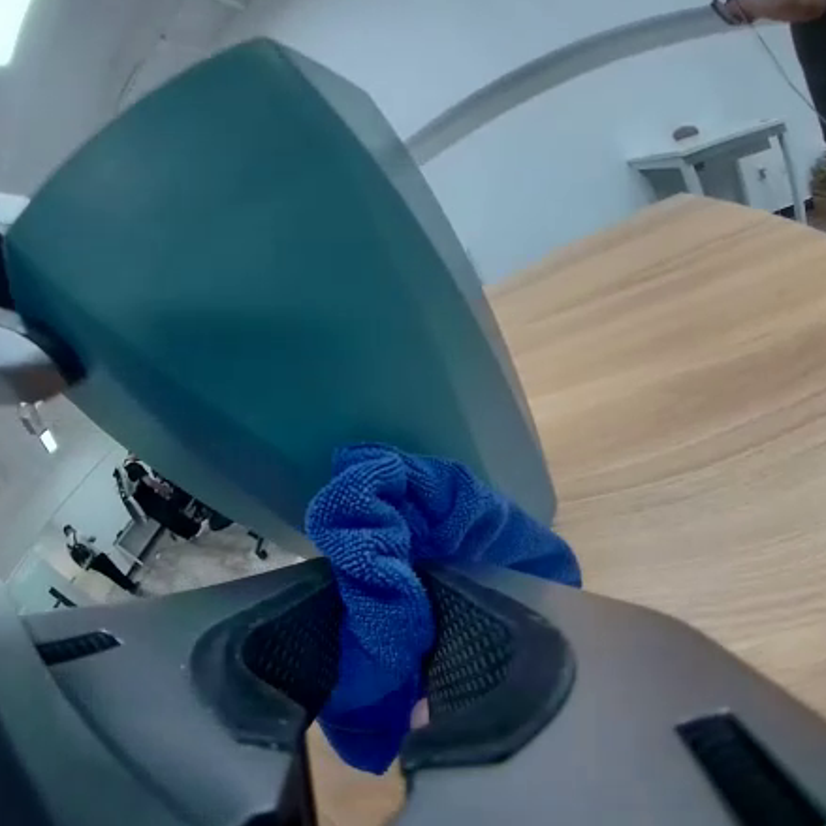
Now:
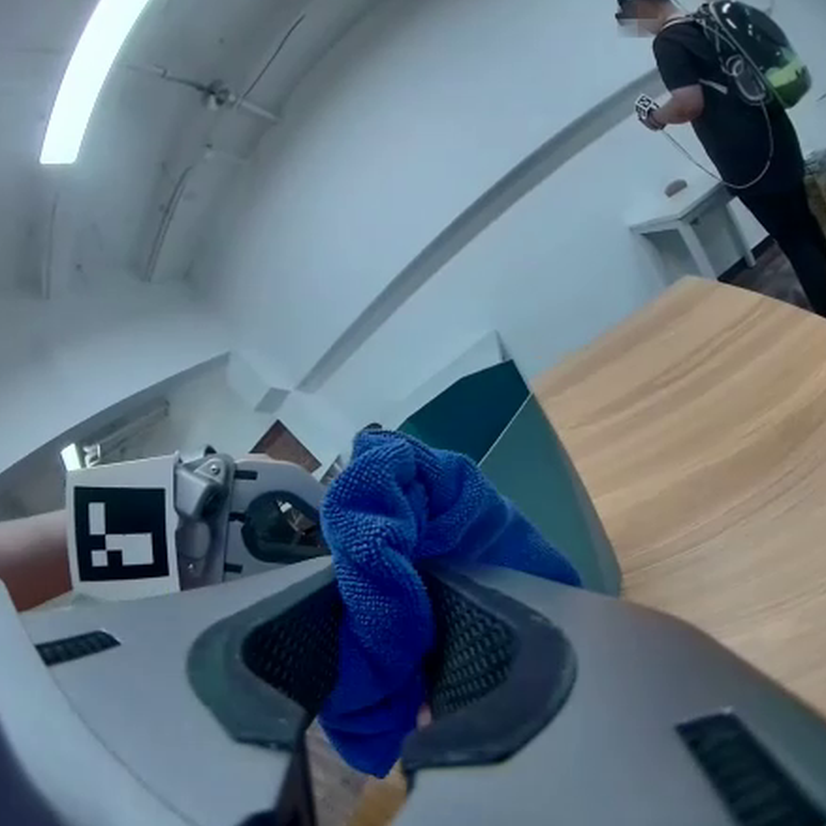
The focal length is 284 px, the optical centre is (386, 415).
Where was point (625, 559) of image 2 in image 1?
[563, 480]
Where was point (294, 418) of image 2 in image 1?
hidden
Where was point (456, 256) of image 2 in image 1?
[430, 161]
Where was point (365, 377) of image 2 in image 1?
hidden
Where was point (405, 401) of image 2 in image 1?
hidden
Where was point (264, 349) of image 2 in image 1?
hidden
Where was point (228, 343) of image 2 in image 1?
hidden
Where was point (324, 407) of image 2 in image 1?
hidden
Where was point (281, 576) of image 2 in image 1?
on the gripper
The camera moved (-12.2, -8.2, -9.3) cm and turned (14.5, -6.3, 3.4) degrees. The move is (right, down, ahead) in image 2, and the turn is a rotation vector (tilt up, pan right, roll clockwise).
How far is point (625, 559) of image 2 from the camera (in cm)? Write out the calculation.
In image 1: (563, 480)
Lens distortion: too large to triangulate
Estimated depth ≈ 26.7 cm
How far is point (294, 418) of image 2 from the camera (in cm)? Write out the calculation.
In image 1: hidden, so can't triangulate
Estimated depth ≈ 282.8 cm
